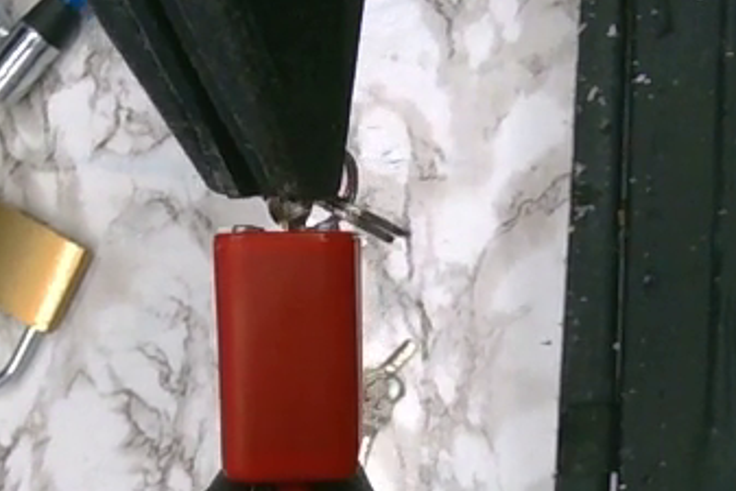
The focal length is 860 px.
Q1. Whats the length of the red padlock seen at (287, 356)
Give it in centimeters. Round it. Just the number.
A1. 3

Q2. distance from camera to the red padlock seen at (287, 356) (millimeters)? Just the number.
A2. 101

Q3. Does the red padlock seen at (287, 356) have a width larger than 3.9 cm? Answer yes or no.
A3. No

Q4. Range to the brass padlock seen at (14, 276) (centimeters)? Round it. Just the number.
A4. 45

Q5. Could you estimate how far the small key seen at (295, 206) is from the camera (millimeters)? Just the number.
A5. 113

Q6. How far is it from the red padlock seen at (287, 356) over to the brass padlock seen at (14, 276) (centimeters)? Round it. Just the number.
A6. 38

